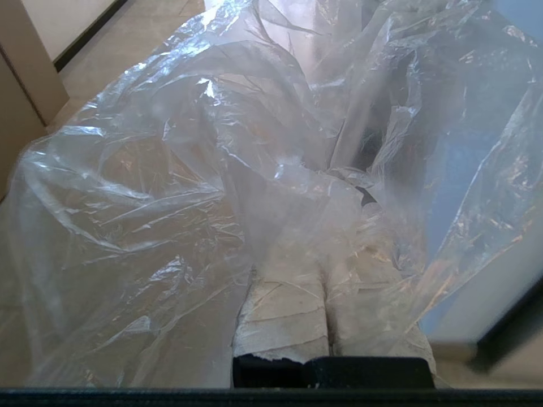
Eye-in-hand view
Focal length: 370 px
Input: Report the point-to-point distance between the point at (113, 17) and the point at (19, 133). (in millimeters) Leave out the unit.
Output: 1151
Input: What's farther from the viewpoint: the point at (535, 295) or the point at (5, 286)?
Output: point at (5, 286)
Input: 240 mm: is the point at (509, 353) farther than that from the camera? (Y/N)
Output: Y.
